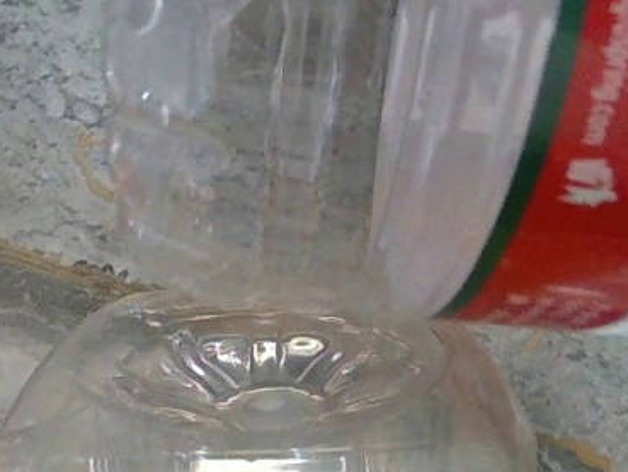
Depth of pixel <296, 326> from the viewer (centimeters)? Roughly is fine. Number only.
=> 11
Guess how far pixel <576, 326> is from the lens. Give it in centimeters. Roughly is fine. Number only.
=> 7
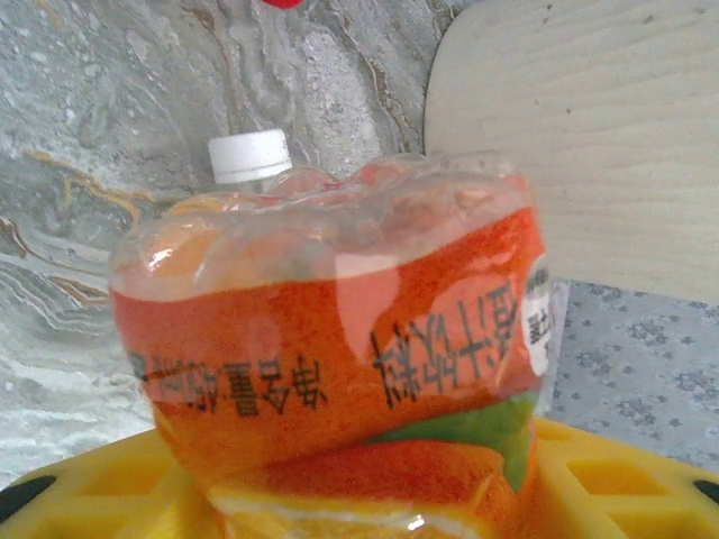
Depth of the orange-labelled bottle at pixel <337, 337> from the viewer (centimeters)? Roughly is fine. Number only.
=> 5
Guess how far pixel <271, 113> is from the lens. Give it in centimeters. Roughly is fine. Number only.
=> 22
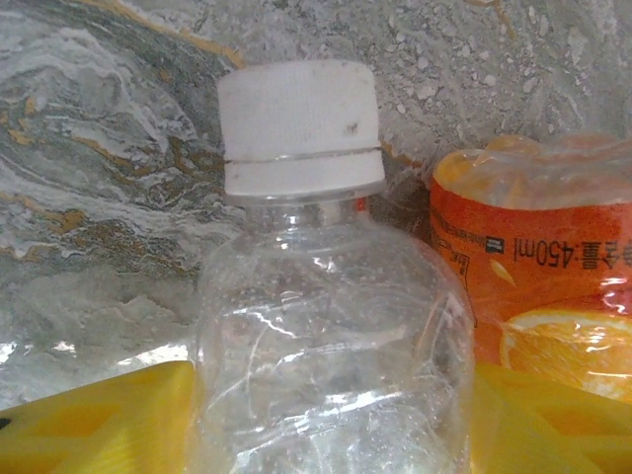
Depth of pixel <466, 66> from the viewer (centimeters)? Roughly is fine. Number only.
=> 11
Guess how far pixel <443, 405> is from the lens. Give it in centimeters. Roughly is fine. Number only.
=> 8
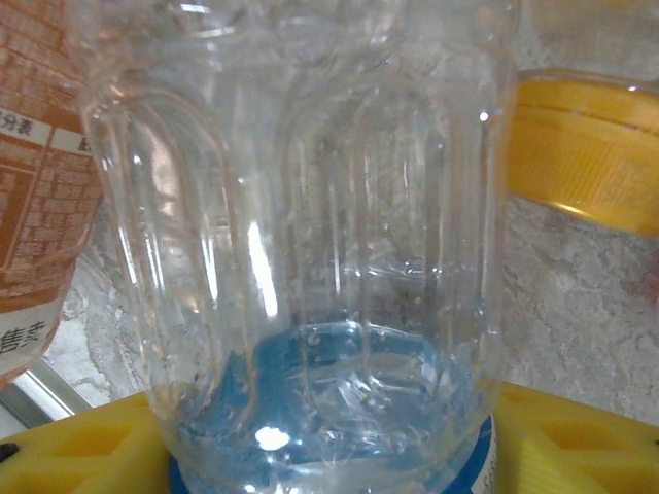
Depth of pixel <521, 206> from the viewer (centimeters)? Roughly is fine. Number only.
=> 10
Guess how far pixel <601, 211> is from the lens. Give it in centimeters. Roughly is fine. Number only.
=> 6
